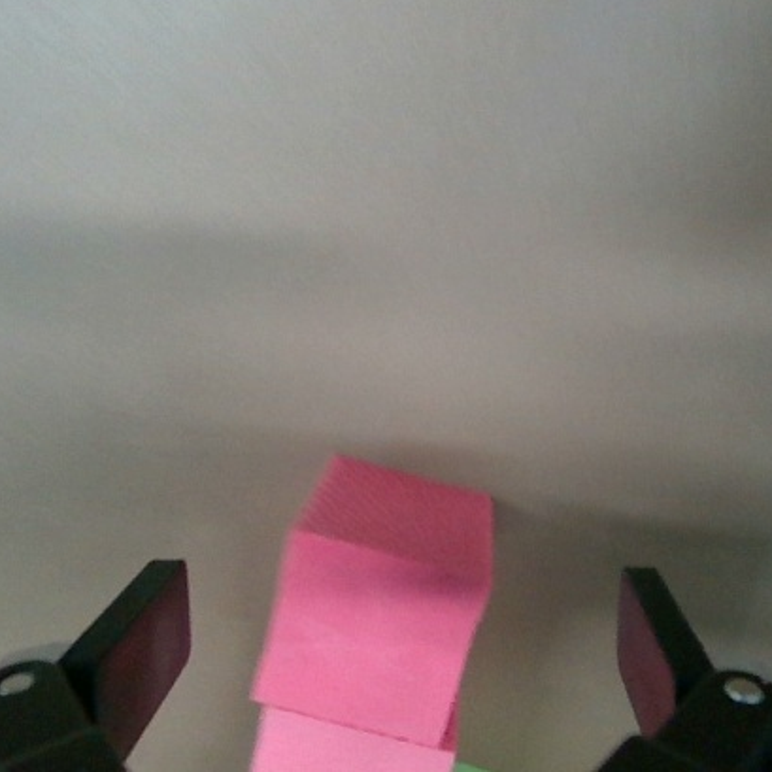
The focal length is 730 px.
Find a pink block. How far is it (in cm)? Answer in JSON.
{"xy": [384, 587], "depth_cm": 21.1}
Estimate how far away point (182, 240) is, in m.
0.254
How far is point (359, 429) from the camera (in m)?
0.264
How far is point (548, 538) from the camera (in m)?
0.269
